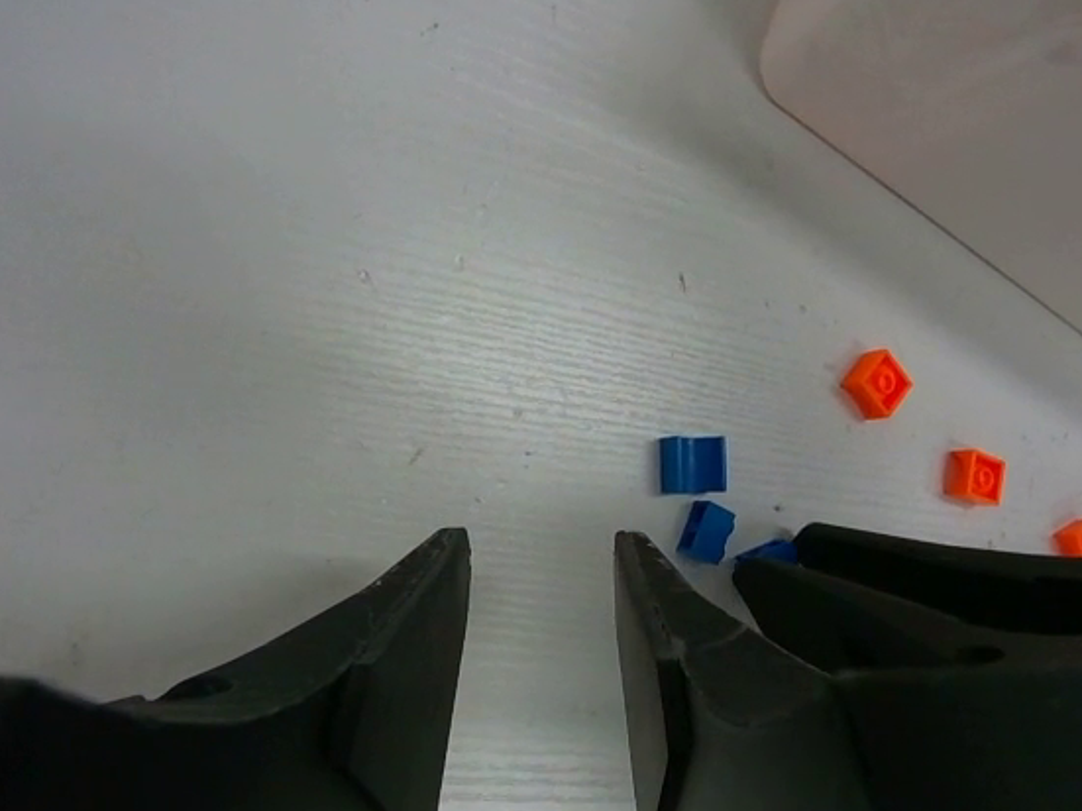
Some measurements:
Prompt: Can you estimate how wide the small curved orange lego at x=876, y=381 actually is in centimetres?
Response: 1.9

Prompt: Between the small curved orange lego at x=876, y=381 and the small blue cube at x=709, y=525, what's the distance in centimetres?
Response: 7.5

Prompt: How much distance separates the camera from the small curved orange lego at x=876, y=381 in centimetres?
Response: 24.0

